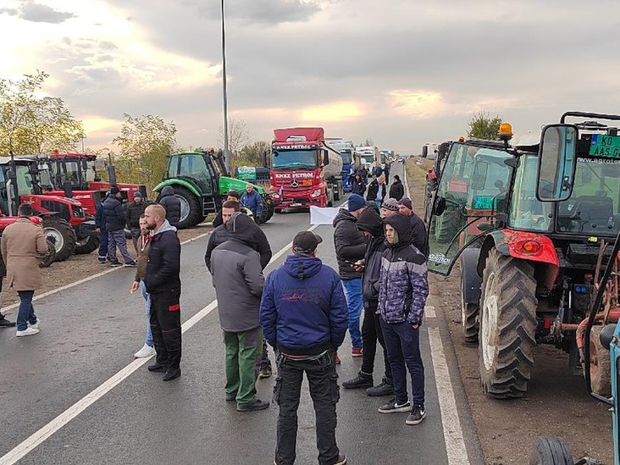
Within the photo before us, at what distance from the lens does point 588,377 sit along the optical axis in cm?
392

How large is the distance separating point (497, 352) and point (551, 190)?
174 cm

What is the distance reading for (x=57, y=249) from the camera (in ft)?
54.1

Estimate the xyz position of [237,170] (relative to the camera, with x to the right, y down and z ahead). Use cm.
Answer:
(-415, -354, 4120)

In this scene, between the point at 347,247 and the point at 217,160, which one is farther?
the point at 217,160

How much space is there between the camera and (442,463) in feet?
17.2

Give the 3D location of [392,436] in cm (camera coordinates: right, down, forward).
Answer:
(66, 163, 579)

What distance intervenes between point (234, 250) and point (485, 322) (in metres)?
2.45

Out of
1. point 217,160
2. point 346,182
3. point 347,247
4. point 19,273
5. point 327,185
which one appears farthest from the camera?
point 346,182

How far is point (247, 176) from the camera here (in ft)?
133

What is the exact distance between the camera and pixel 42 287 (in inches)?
528

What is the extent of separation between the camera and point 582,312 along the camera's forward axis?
21.3ft

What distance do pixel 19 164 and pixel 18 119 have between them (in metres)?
11.1

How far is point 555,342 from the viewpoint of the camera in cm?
633

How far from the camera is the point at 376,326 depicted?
22.6ft

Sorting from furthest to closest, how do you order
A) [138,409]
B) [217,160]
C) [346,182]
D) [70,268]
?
1. [346,182]
2. [217,160]
3. [70,268]
4. [138,409]

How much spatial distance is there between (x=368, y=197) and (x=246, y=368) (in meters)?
17.5

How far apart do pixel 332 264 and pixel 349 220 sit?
7.17 m

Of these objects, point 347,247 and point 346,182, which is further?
point 346,182

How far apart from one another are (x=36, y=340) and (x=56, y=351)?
2.52 ft

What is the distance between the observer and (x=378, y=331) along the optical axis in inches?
273

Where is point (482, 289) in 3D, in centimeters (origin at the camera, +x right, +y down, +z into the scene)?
(169, 56, 714)

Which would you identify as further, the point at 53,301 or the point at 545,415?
the point at 53,301
